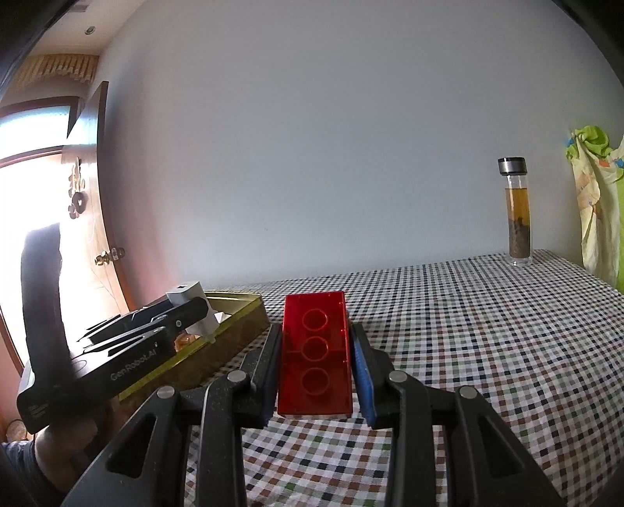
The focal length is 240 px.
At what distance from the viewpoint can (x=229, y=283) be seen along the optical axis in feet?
2.325

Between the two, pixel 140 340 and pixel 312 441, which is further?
pixel 312 441

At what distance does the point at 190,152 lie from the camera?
0.621 meters

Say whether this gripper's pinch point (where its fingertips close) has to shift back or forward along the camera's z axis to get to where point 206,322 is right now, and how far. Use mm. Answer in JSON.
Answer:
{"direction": "forward", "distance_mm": 64}

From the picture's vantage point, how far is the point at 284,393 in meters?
0.092

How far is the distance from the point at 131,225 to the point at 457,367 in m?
1.184

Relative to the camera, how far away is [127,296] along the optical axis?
2.663 feet

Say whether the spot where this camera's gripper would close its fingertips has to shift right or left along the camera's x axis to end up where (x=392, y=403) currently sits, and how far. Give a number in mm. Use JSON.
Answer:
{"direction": "right", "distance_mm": 24}

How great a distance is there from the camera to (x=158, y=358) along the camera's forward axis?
0.108m

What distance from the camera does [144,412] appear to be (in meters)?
0.050

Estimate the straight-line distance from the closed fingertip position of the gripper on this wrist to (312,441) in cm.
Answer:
10.2

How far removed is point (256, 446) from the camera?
151mm

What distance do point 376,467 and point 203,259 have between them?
0.744 metres

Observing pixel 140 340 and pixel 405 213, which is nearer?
pixel 140 340

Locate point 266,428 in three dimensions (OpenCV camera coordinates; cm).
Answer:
(-4.2, 13.9, 17.2)

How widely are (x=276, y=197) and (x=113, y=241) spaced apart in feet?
2.632

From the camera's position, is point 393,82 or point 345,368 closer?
point 345,368

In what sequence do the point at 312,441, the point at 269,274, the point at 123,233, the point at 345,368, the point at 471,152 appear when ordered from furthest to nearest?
the point at 123,233, the point at 269,274, the point at 471,152, the point at 312,441, the point at 345,368

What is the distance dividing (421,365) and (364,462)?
118 mm

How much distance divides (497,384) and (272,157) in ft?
2.015

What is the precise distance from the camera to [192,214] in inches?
26.93

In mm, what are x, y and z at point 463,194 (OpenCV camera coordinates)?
(327, -162, 434)

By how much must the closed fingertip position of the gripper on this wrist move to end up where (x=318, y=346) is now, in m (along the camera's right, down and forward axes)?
(0.001, -0.001, -0.024)

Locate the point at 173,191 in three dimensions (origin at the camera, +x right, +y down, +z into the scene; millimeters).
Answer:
(-484, -263, 685)

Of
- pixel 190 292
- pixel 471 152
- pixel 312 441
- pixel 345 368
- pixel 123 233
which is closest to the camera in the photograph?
pixel 345 368

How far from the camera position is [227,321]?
0.975 feet

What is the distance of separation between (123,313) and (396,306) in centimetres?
113.9
